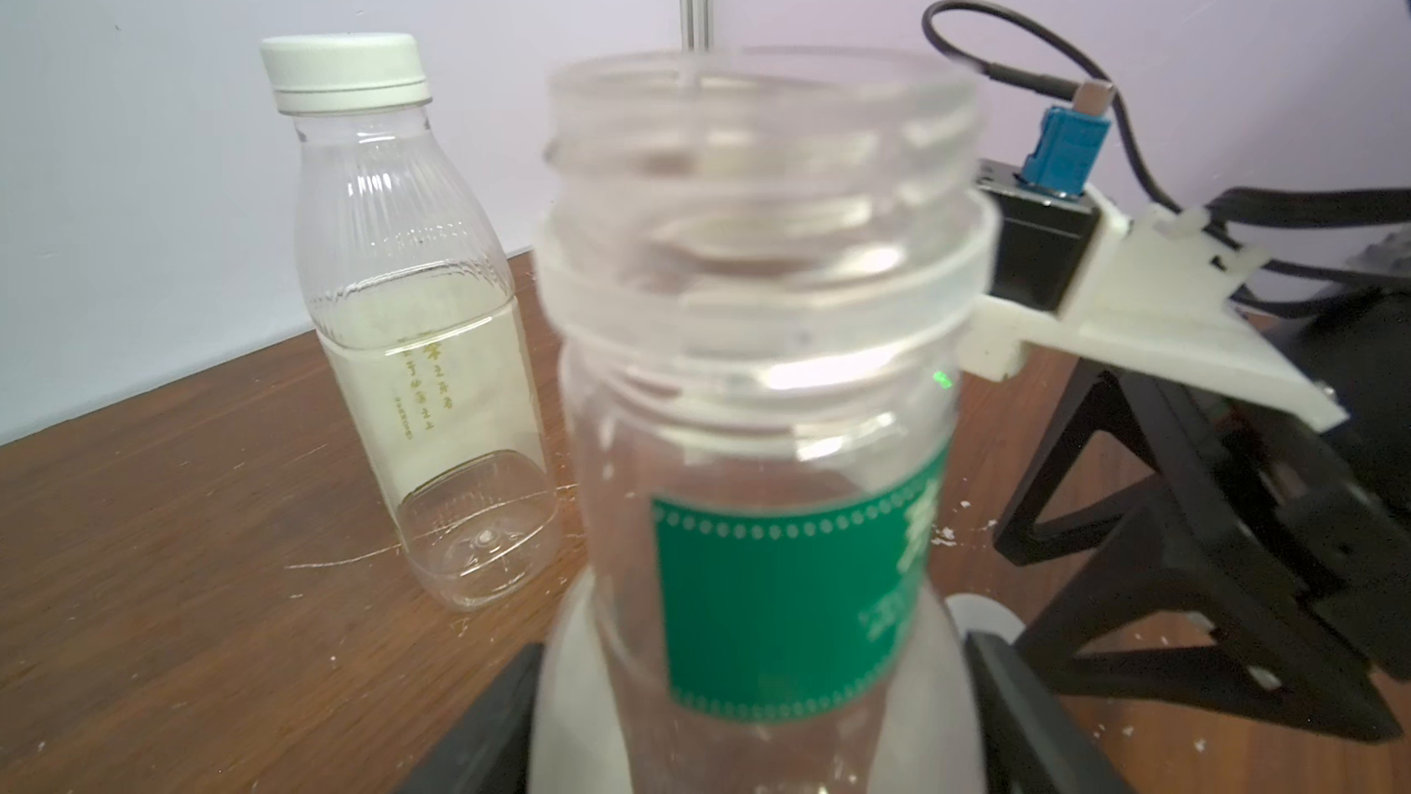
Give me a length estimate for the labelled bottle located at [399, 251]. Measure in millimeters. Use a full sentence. At its longest, the labelled bottle located at [399, 251] measures roughly 199 millimeters.
